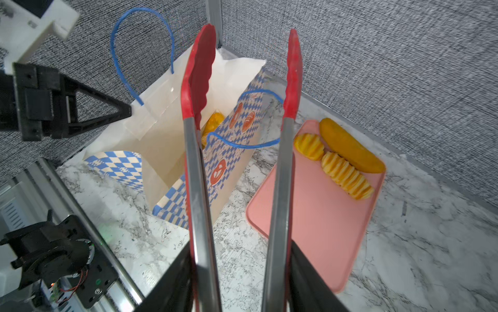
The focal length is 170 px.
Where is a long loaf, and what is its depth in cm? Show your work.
Location: (350, 147)
Endpoints: (343, 157), (357, 141)
Apparent span = √((357 − 343)² + (157 − 141)²) = 21 px
Physical span ≈ 5.9 cm
Depth = focal length × physical span / apparent span = 170 × 5.9 / 21 = 47.8 cm
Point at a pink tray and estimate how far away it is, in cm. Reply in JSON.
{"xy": [318, 216], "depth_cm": 45.5}
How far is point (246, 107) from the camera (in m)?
0.320
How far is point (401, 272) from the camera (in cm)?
40.8
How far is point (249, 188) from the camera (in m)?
0.488
